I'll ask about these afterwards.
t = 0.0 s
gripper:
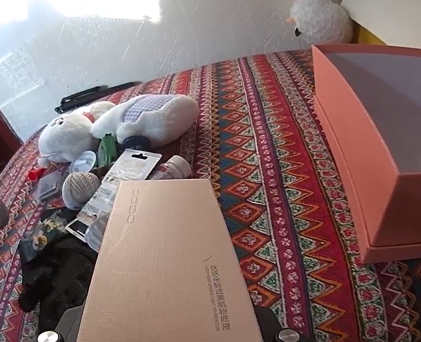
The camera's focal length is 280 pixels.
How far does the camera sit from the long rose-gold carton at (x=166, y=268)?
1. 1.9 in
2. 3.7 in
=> 2. 3.7 in
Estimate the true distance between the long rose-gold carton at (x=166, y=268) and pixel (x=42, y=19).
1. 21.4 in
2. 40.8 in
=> 2. 40.8 in
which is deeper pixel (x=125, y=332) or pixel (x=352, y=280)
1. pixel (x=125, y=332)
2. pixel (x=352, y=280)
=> 2. pixel (x=352, y=280)
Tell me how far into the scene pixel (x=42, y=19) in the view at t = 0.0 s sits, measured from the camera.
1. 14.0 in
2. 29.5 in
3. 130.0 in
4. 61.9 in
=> 2. 29.5 in
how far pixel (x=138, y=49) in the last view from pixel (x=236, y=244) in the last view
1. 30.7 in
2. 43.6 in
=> 1. 30.7 in
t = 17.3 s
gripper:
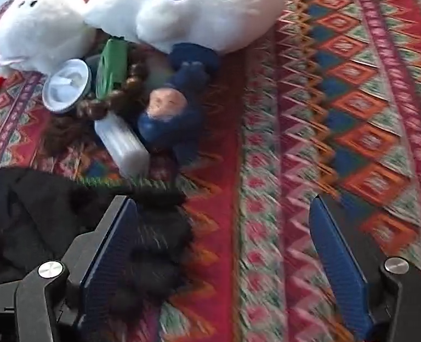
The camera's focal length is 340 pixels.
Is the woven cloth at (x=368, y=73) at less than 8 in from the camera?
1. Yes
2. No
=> 2. No
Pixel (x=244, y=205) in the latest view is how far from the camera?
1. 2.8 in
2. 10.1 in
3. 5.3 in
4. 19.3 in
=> 2. 10.1 in
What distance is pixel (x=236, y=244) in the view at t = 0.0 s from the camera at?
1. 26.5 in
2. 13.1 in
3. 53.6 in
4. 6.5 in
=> 2. 13.1 in
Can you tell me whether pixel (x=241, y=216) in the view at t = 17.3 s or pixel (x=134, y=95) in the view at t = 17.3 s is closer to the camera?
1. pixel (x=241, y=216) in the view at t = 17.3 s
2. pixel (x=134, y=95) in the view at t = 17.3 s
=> 1. pixel (x=241, y=216) in the view at t = 17.3 s
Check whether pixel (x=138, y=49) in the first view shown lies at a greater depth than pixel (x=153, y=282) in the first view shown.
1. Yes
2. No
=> 1. Yes
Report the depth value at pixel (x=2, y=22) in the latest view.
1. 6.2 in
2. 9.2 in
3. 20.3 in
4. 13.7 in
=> 4. 13.7 in
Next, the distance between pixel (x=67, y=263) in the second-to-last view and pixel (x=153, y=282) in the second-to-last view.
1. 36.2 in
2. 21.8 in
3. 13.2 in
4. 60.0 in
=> 3. 13.2 in
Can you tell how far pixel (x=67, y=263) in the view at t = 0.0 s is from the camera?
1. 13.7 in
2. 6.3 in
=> 1. 13.7 in
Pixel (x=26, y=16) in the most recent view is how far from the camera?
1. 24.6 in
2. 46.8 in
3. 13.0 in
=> 3. 13.0 in
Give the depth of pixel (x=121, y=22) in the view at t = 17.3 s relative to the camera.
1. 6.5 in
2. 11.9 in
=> 2. 11.9 in
